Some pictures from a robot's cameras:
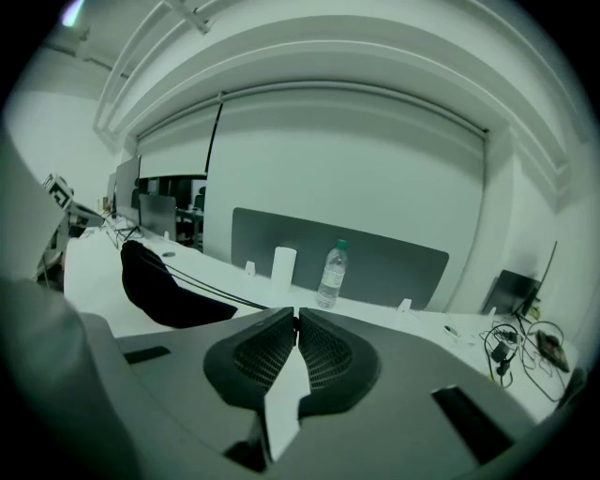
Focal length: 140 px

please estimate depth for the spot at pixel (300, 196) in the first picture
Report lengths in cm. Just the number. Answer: 68.9
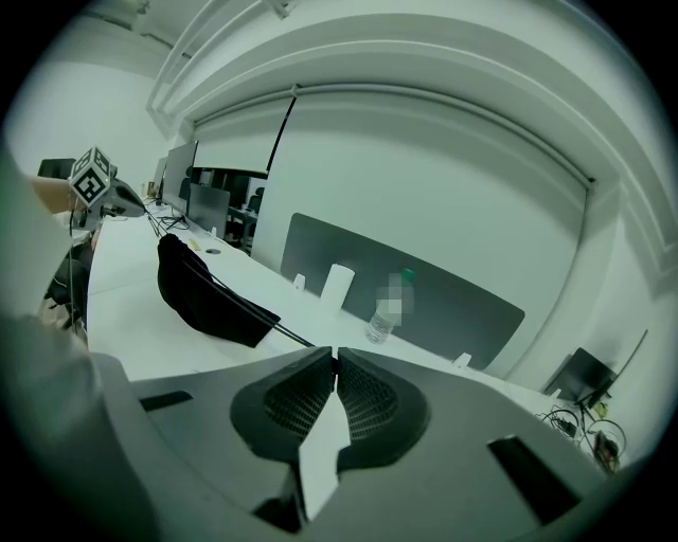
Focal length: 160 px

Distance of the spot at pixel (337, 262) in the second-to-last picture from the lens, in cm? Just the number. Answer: 38.4
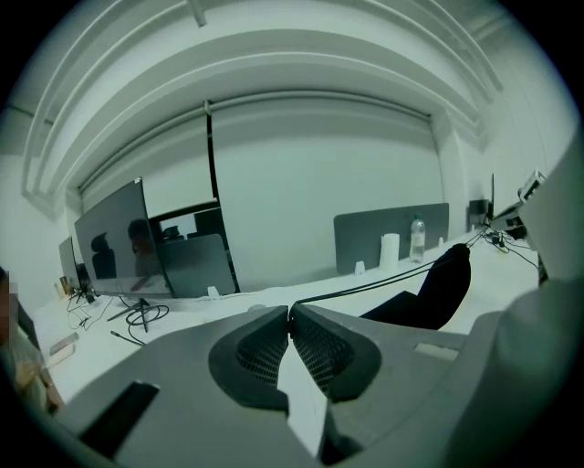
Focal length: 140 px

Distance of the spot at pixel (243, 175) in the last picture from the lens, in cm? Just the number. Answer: 66.8
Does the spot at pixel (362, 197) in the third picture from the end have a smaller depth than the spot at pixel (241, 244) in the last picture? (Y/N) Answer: Y.
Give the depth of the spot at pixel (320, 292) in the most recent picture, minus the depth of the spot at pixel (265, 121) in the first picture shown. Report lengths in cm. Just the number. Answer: -18.8
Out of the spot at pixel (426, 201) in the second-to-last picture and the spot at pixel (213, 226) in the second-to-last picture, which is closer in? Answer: spot at pixel (426, 201) in the second-to-last picture
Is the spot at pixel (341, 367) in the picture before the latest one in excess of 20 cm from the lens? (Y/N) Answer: N.
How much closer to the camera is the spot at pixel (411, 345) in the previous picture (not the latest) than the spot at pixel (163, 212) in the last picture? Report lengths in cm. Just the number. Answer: 21.5
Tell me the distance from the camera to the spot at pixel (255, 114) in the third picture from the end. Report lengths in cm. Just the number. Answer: 65.5
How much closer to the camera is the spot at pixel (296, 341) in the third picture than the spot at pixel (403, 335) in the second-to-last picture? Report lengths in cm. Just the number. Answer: 35.8
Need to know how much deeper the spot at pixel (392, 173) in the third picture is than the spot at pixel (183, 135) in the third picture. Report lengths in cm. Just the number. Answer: 14.2
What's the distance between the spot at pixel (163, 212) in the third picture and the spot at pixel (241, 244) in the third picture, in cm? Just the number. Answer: 54.2
